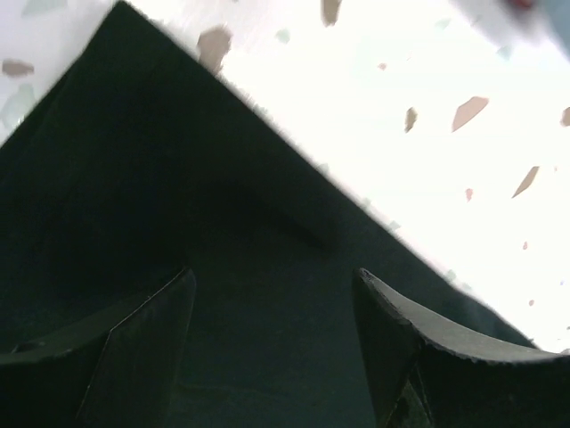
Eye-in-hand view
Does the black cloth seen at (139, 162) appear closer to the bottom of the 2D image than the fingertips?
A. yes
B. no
B. no
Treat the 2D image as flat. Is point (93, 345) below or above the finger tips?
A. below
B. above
A. below
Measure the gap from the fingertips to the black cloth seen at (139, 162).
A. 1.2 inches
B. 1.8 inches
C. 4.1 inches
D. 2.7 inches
D. 2.7 inches
